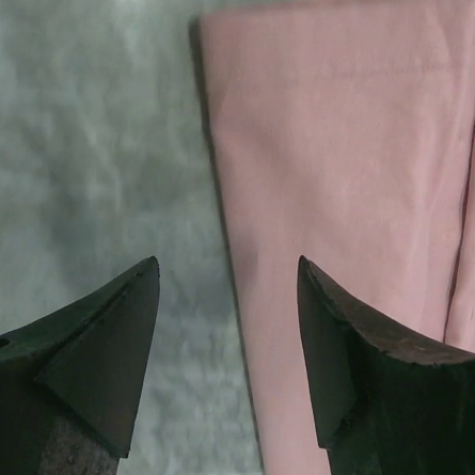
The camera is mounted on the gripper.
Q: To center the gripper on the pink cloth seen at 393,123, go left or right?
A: right
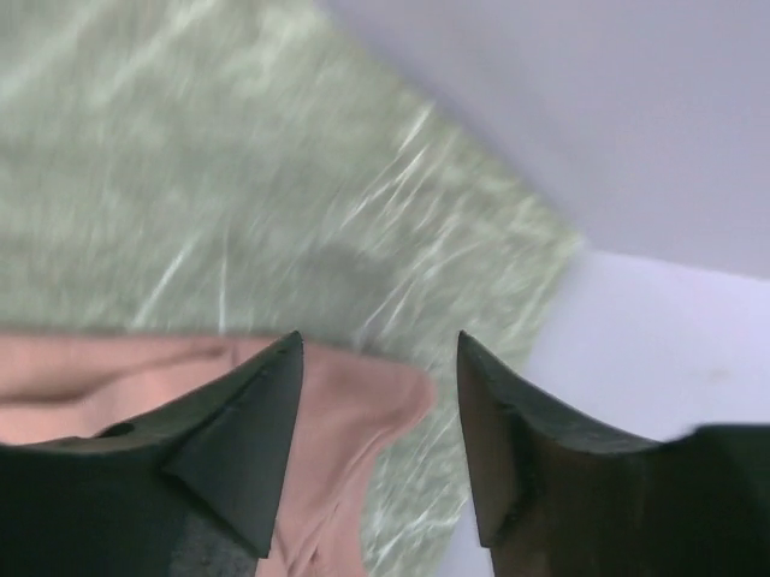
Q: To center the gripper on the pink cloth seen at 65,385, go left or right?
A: left
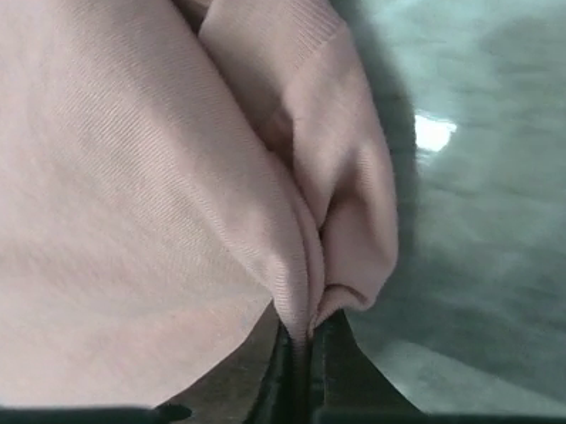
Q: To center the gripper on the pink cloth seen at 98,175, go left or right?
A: left
